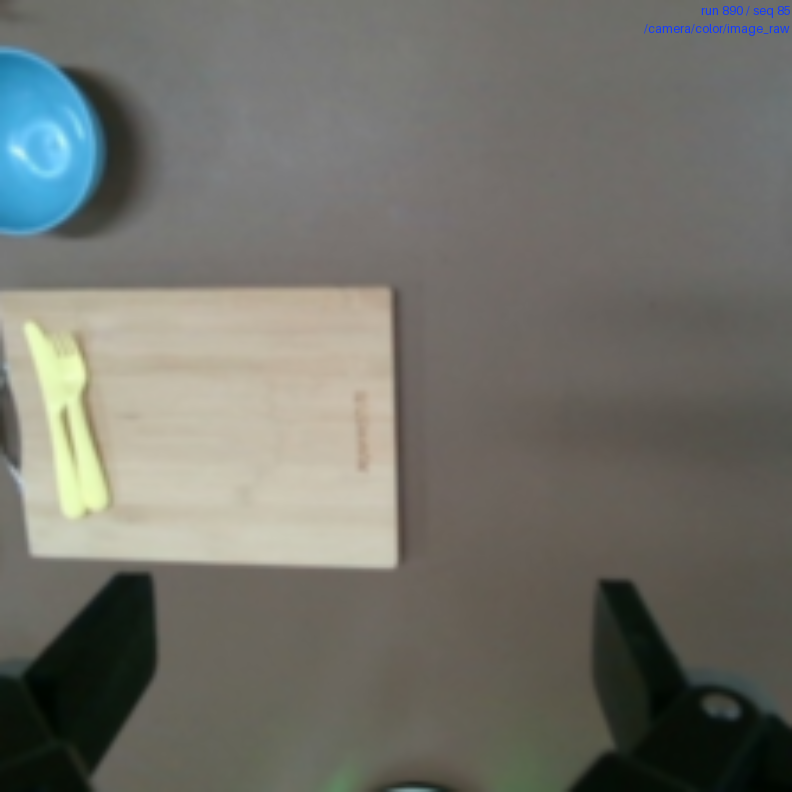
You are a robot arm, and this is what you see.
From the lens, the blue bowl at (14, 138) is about 585 millimeters away.
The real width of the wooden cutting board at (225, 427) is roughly 327 millimeters.
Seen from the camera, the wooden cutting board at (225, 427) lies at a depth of 622 millimeters.
